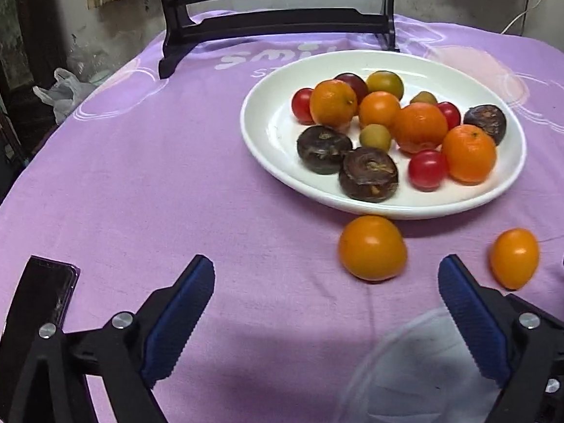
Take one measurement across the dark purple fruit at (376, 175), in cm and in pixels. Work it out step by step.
Real size ≈ 3.9 cm
Edge pixels: (341, 169), (398, 179)
Size in pixels = √((398 - 341)² + (179 - 169)²) = 58 px
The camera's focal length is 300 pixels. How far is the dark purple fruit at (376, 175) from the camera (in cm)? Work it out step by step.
Distance from the camera = focal length · real size / size in pixels = 300 · 3.9 / 58 = 20.2 cm
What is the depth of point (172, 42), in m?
0.403
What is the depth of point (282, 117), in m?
0.282
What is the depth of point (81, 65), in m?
0.980
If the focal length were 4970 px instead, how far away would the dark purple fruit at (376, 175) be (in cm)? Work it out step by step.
Distance from the camera = focal length · real size / size in pixels = 4970 · 3.9 / 58 = 334.2 cm
